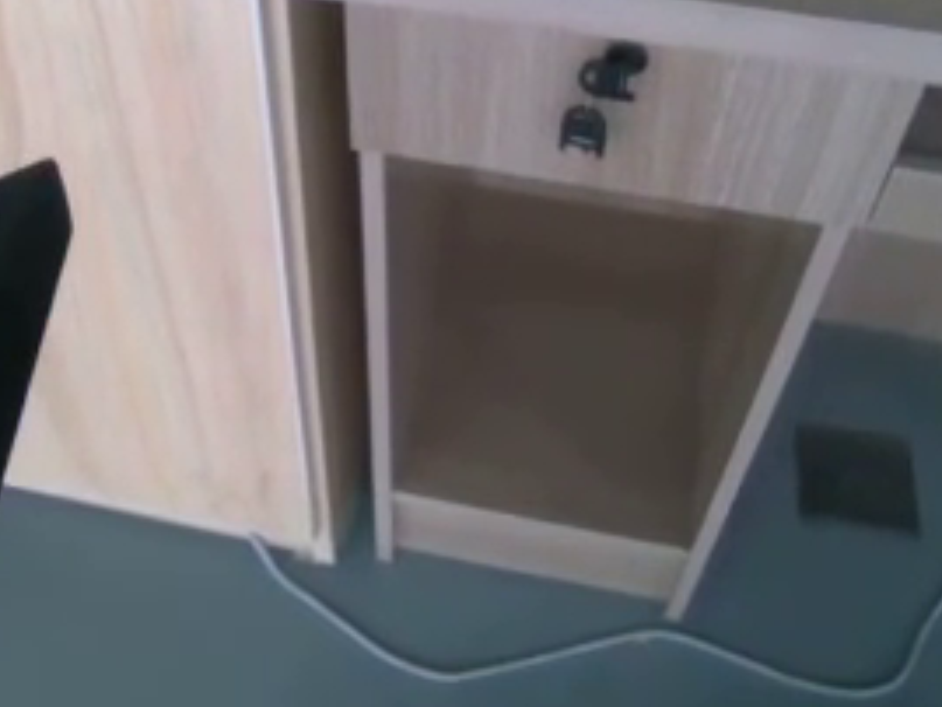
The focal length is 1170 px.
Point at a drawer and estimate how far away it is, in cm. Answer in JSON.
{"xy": [747, 134], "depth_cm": 60.0}
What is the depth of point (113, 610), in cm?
102.7
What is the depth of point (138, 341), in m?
0.822
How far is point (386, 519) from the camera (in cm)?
100.2
